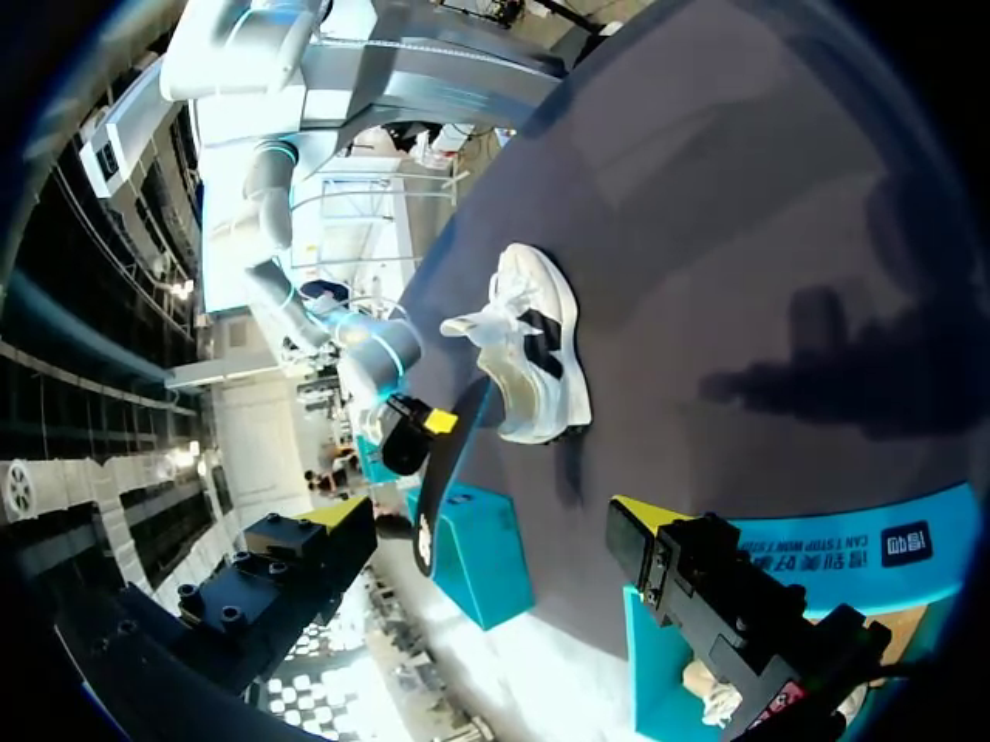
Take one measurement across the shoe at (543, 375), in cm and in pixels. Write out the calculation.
Physical size ≈ 23.8 cm
Opposite edges: (490, 283), (573, 426)
Apparent size = √((573 − 490)² + (426 − 283)²) = 165 px
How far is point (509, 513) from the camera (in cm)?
64.4
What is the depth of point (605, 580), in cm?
43.6
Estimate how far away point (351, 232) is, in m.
3.617
